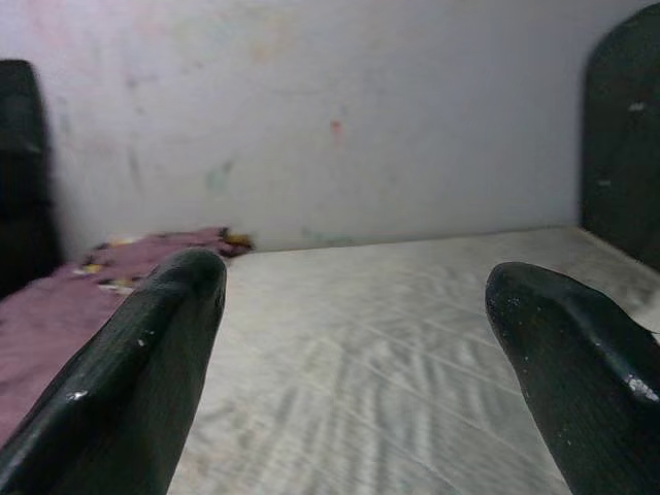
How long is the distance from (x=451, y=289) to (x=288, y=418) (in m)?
0.51

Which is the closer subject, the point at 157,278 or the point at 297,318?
the point at 157,278

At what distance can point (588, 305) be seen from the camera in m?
0.07

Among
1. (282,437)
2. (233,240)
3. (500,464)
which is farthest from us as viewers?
(233,240)

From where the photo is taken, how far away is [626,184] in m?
0.97

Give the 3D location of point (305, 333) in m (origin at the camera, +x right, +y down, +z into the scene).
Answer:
(-0.055, 0.175, 0.849)

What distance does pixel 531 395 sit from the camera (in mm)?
82

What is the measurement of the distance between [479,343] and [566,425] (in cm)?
71.4

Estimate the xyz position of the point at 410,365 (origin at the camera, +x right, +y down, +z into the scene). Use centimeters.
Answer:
(13.0, 19.8, 70.0)

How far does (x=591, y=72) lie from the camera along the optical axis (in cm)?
108.9

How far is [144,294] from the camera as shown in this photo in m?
0.07

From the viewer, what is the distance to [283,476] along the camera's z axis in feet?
1.67

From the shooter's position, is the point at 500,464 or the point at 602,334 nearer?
the point at 602,334

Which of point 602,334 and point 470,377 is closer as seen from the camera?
point 602,334

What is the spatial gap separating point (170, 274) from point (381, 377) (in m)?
0.64

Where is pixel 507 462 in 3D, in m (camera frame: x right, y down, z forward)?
(0.205, 0.253, 0.491)

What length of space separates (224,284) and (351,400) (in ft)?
1.89

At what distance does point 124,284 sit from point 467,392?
100.3cm

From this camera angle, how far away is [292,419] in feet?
1.99

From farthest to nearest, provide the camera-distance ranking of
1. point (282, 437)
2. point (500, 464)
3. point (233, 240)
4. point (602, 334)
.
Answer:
point (233, 240)
point (282, 437)
point (500, 464)
point (602, 334)

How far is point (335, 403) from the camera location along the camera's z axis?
0.63 m

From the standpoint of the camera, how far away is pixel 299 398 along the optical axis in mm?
653
